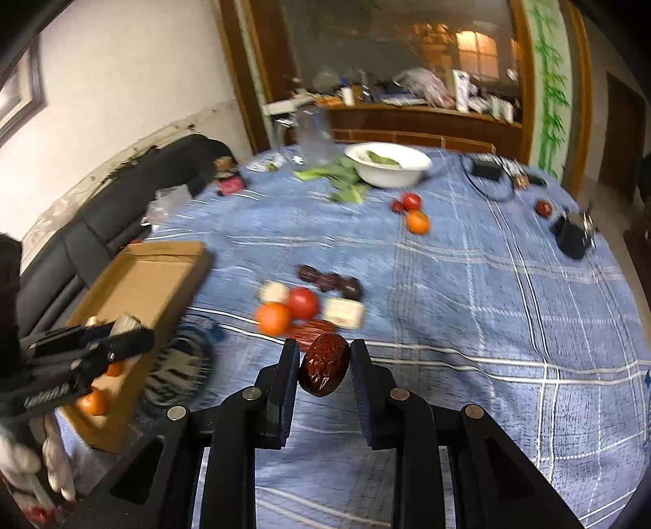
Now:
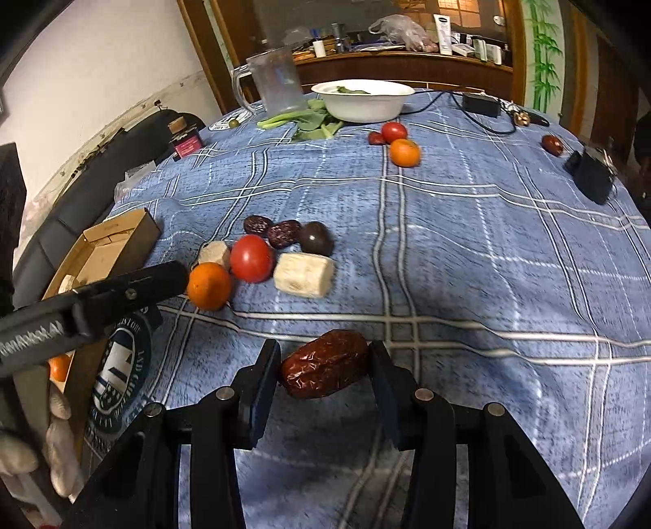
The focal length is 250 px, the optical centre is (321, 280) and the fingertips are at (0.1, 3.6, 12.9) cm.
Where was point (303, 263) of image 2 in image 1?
[344, 306]
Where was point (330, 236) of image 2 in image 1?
[361, 287]
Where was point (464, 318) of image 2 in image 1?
[444, 346]
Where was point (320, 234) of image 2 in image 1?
[354, 286]
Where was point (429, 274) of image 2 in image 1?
[425, 318]
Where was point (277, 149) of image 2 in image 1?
[317, 207]
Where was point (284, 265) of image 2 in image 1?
[330, 306]
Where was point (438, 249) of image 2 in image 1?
[434, 302]
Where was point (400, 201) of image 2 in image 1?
[411, 265]
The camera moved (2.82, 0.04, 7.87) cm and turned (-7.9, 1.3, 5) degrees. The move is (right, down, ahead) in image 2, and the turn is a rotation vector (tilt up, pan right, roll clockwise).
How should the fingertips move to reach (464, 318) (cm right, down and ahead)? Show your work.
Same point in image 1: (444, 346)
Lens distortion: too large to triangulate
Estimated depth ~ 11.4 cm
Right of the camera ~ 7.4 cm
Down from the camera ~ 2.0 cm
From the fingertips = (right, down, depth) - fingertips = (7.4, 2.0, 11.4) - (0.1, 3.6, 12.9) = (7.3, -1.6, -1.5) cm
Between the fingers? no
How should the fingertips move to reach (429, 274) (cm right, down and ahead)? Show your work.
Same point in image 1: (425, 318)
Lens distortion: too large to triangulate
Estimated depth ~ 13.7 cm
Right of the camera ~ 6.3 cm
Down from the camera ~ -0.4 cm
From the fingertips = (right, down, depth) - fingertips = (6.3, -0.4, 13.7) - (0.1, 3.6, 12.9) = (6.2, -4.0, 0.8) cm
Between the fingers? no
